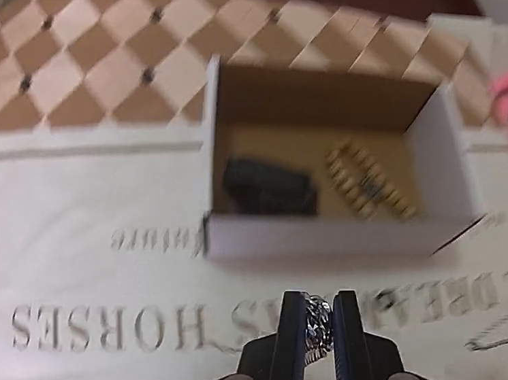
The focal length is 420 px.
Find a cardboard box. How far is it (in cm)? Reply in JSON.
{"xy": [284, 117], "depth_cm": 33.7}
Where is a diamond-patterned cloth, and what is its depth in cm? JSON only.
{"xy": [57, 58], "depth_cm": 32.7}
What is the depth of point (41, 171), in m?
0.279
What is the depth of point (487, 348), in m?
0.298
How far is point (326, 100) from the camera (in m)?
0.324
